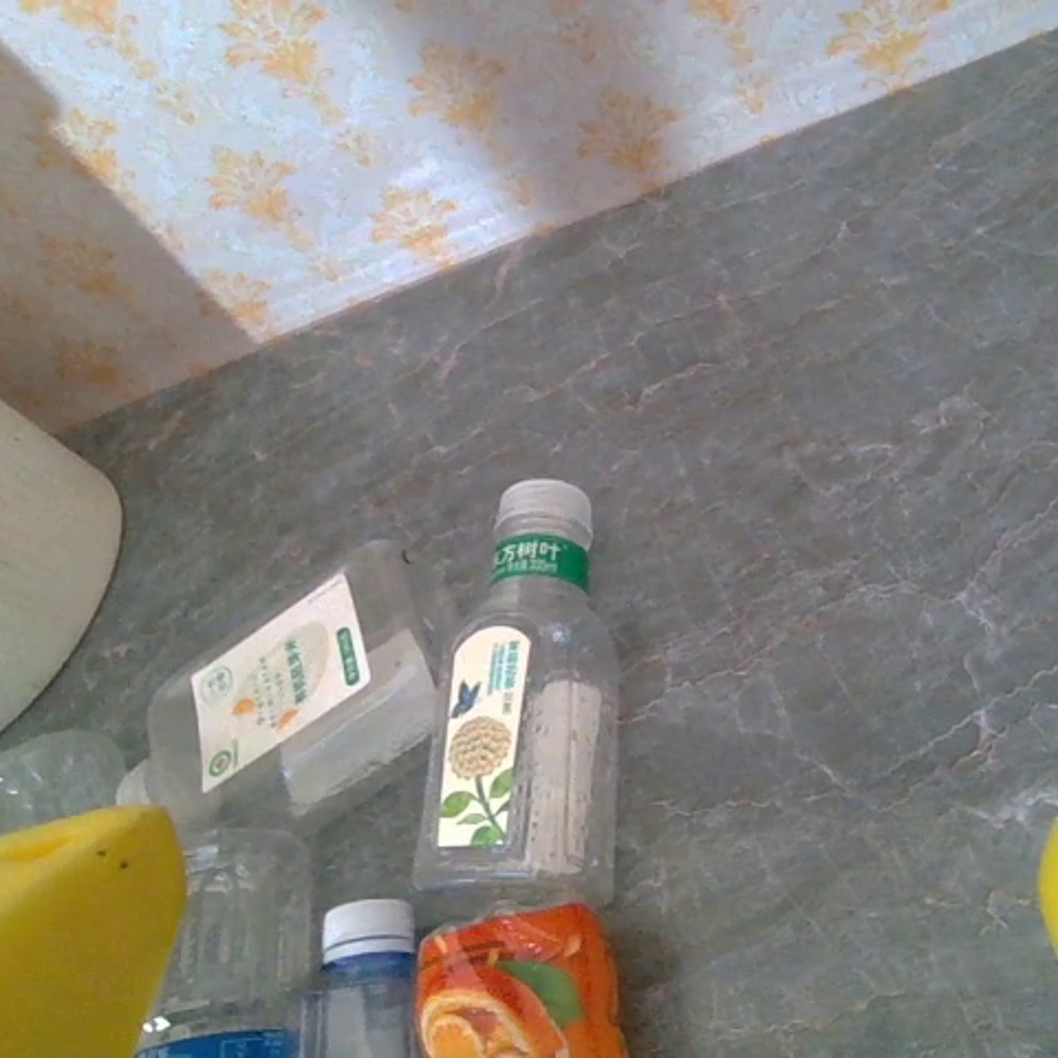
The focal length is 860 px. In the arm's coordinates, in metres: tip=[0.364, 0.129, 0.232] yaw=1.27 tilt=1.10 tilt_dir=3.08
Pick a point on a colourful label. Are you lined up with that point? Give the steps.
Colourful label: pixel (490, 660)
Where the gripper would land, going straight down: (919, 1001)
Error right in the image ≈ -0.119 m
Error up in the image ≈ 0.109 m
Image right, in the arm's axes = (cos(yaw), sin(yaw)) = (cos(1.27), sin(1.27)) = (0.296, 0.955)
Image up, in the arm's axes = (-sin(yaw), cos(yaw)) = (-0.955, 0.296)
Move = error right × image right + error up × image up = -0.119 × (0.296, 0.955) + 0.109 × (-0.955, 0.296) = (-0.139, -0.081) m
New position = tip + move = (0.364, 0.129) + (-0.139, -0.081) = (0.225, 0.048) m
Length of the move = √((-0.139)² + (-0.081)²) = 0.161 m
Lined up (within 0.02 m)? 0.161 ≥ 0.02, so no
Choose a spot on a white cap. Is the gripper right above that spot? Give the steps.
White cap: pixel (366, 926)
Where the gripper would land, going straight down: (919, 1001)
Error right in the image ≈ -0.175 m
Error up in the image ≈ 0.026 m
Image right, in the arm's axes = (cos(yaw), sin(yaw)) = (cos(1.27), sin(1.27)) = (0.296, 0.955)
Image up, in the arm's axes = (-sin(yaw), cos(yaw)) = (-0.955, 0.296)
Move = error right × image right + error up × image up = -0.175 × (0.296, 0.955) + 0.026 × (-0.955, 0.296) = (-0.077, -0.159) m
New position = tip + move = (0.364, 0.129) + (-0.077, -0.159) = (0.287, -0.030) m
Length of the move = √((-0.077)² + (-0.159)²) = 0.177 m
Lined up (within 0.02 m)? 0.177 ≥ 0.02, so no
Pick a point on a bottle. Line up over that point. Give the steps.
Bottle: pixel (519, 803)
Where the gripper would land, going straight down: (919, 1001)
Error right in the image ≈ -0.106 m
Error up in the image ≈ 0.057 m
Image right, in the arm's axes = (cos(yaw), sin(yaw)) = (cos(1.27), sin(1.27)) = (0.296, 0.955)
Image up, in the arm's axes = (-sin(yaw), cos(yaw)) = (-0.955, 0.296)
Move = error right × image right + error up × image up = -0.106 × (0.296, 0.955) + 0.057 × (-0.955, 0.296) = (-0.086, -0.084) m
New position = tip + move = (0.364, 0.129) + (-0.086, -0.084) = (0.278, 0.045) m
Length of the move = √((-0.086)² + (-0.084)²) = 0.120 m
Lined up already (within 0.02 m)? 0.120 ≥ 0.02, so no
